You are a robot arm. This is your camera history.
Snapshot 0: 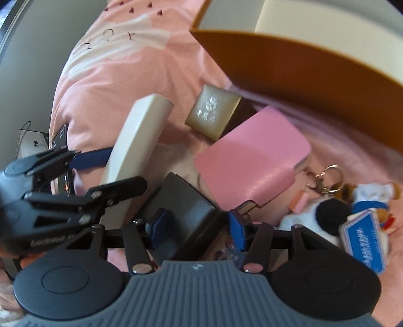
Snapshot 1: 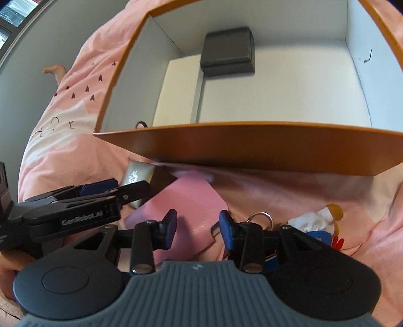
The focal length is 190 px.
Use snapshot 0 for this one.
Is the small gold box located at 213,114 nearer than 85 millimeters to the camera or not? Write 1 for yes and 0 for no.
0

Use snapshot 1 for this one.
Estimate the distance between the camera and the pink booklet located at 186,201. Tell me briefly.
Looks like 185 millimeters.

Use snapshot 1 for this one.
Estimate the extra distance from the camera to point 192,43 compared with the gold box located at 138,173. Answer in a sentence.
Depth difference is 55 millimeters.

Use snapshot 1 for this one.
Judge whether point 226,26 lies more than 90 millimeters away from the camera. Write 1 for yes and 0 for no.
1

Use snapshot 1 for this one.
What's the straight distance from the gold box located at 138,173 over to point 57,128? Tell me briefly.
Just about 226 millimeters.

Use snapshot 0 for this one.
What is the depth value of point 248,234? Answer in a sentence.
Its depth is about 91 millimeters.

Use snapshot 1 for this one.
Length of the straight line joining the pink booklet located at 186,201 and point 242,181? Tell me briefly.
65 millimeters or so.

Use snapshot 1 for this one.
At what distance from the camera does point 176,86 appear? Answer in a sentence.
It's roughly 246 millimeters from the lens.

